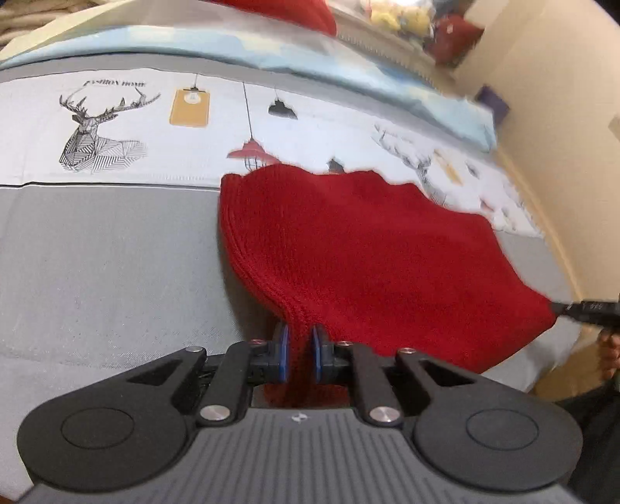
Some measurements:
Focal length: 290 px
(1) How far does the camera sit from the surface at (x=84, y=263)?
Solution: Around 21.4 centimeters
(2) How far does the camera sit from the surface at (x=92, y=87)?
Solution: Around 33.1 centimeters
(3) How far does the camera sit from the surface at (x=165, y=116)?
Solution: Around 35.6 centimeters
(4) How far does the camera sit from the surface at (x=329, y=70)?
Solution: Around 65.7 centimeters
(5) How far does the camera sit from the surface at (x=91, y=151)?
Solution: Around 27.5 centimeters
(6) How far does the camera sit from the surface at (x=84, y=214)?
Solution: Around 23.6 centimeters
